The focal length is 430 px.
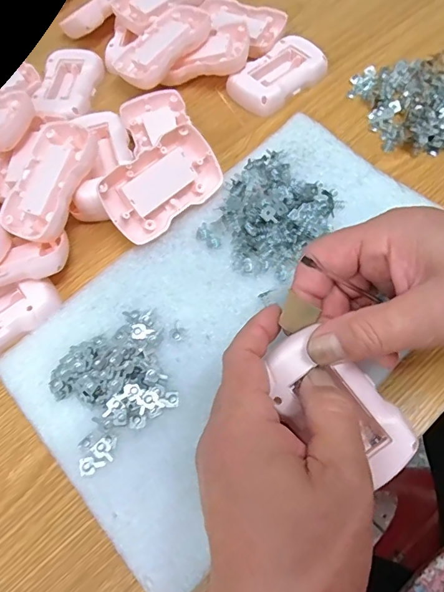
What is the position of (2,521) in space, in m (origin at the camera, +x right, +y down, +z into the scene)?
(-0.129, 0.133, 0.256)

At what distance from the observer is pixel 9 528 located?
25.4cm

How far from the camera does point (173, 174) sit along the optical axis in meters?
0.315

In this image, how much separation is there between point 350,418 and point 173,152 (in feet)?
0.717

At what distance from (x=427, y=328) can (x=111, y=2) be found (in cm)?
41.8

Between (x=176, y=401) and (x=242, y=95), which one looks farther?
(x=242, y=95)

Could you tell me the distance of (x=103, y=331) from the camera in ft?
0.961

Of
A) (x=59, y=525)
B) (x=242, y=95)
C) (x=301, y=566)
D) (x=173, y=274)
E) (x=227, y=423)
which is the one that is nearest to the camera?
(x=301, y=566)

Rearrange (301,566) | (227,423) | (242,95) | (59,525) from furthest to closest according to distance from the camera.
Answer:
(242,95)
(59,525)
(227,423)
(301,566)

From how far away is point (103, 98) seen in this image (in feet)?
1.345

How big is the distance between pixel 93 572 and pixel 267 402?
0.148m

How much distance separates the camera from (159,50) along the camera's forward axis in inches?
15.00

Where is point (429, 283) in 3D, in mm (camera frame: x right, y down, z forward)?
(91, -5, 189)

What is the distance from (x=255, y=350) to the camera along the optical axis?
21.7 centimetres

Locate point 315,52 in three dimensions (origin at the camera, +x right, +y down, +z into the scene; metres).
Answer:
(0.084, -0.219, 0.389)

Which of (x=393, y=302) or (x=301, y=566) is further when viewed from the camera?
(x=393, y=302)

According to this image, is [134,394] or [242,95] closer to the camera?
[134,394]

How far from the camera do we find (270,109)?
37.5 cm

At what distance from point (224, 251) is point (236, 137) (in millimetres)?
120

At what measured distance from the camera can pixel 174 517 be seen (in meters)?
0.242

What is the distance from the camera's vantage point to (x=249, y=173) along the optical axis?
33.2 cm

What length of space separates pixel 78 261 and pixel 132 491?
0.565ft

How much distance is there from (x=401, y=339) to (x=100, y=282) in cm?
20.7
